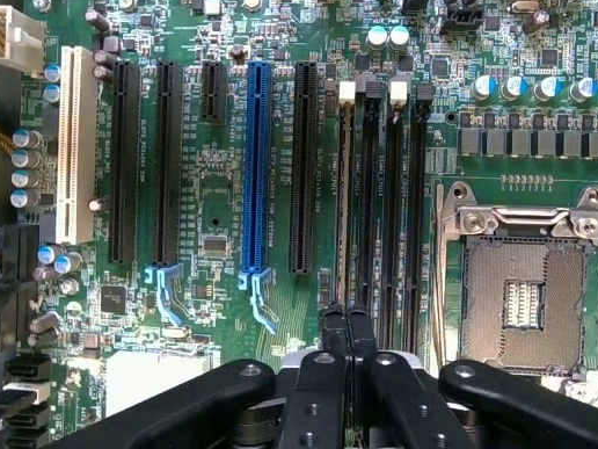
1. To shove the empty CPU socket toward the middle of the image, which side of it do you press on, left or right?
Right.
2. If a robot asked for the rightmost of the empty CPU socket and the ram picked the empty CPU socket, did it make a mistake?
No.
